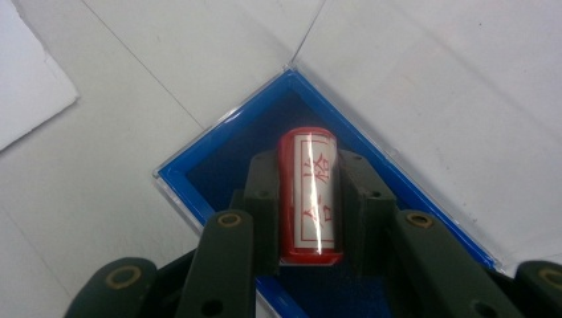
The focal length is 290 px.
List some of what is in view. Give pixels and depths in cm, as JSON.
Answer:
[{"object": "red cylindrical stamp", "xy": [308, 195], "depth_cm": 8.4}]

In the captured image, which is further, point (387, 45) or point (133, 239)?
point (387, 45)

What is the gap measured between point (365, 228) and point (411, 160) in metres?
0.10

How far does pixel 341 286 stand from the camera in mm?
120

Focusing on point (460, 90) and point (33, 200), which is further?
point (460, 90)

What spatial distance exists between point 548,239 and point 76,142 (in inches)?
9.70

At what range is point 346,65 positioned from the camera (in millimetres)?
168

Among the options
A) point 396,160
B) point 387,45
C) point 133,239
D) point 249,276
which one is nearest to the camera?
point 249,276

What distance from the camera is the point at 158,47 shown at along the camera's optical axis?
161 mm

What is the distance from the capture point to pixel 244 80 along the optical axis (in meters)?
0.16

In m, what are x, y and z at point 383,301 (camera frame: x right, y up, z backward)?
(0.043, -0.060, -0.120)

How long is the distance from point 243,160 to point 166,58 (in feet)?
0.26

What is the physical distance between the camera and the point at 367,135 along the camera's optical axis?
0.512 ft

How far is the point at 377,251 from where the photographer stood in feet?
0.24

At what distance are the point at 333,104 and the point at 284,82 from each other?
1.30 inches

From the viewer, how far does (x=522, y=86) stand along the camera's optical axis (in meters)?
0.17

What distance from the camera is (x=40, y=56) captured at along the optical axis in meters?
0.15

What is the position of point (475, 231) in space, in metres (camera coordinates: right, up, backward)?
(0.100, -0.037, -0.147)
